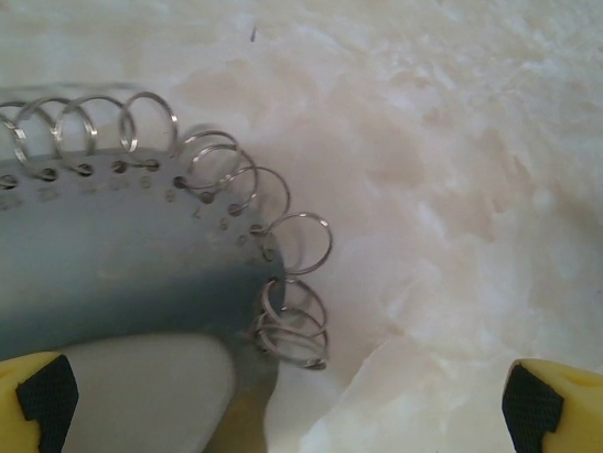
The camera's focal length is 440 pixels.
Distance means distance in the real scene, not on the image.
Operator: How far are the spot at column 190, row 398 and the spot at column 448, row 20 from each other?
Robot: 9.1 inches.
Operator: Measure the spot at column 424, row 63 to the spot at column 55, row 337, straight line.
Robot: 7.8 inches.
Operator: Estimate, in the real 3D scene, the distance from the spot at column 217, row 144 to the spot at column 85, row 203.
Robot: 1.9 inches.
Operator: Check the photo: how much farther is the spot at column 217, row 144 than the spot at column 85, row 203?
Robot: 1.0 inches.
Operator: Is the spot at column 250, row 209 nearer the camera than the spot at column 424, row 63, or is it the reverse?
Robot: The spot at column 250, row 209.
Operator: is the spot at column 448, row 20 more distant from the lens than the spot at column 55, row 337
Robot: Yep.
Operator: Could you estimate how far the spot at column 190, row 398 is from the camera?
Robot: 4.7 inches.
